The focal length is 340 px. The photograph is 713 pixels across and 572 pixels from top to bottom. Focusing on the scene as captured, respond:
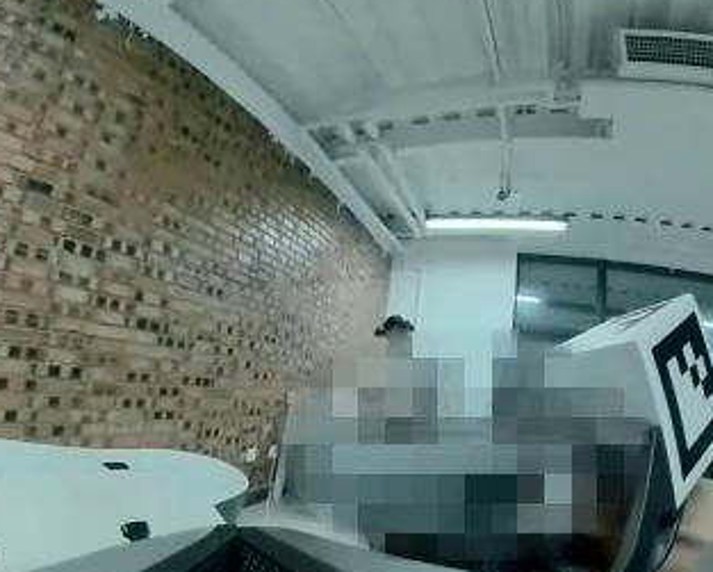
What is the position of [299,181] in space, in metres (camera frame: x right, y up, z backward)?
(-0.369, 0.741, -2.433)

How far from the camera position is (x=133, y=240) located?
4.038 ft

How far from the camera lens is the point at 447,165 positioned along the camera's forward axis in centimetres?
314.5

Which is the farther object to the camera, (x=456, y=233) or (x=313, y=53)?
(x=456, y=233)

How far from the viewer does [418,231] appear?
3.906 metres

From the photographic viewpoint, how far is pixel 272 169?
2.140 meters

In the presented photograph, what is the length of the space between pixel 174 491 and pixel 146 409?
120.6cm

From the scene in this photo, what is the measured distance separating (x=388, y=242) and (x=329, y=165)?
1458 mm

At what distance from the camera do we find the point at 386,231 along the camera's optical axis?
3.695 m

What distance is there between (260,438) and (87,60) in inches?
89.34

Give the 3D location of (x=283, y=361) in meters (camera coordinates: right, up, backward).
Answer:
(-0.476, -0.503, -2.264)

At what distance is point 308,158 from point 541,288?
9.425ft

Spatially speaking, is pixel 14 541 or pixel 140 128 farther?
pixel 140 128

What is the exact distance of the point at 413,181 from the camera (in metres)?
3.469

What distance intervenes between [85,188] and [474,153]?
278.7 cm

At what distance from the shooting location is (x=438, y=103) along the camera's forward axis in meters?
2.075

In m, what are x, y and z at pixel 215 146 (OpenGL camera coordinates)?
(-0.684, 0.755, -1.685)

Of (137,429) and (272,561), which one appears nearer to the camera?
(272,561)

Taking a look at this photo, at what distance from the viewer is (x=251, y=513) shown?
6.149 ft

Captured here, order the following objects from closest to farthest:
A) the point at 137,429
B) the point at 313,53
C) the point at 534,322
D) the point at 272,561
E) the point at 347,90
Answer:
the point at 272,561
the point at 137,429
the point at 313,53
the point at 347,90
the point at 534,322

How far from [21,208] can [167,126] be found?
0.793m

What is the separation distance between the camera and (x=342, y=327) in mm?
3110

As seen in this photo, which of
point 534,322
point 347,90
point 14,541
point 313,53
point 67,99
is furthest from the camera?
point 534,322
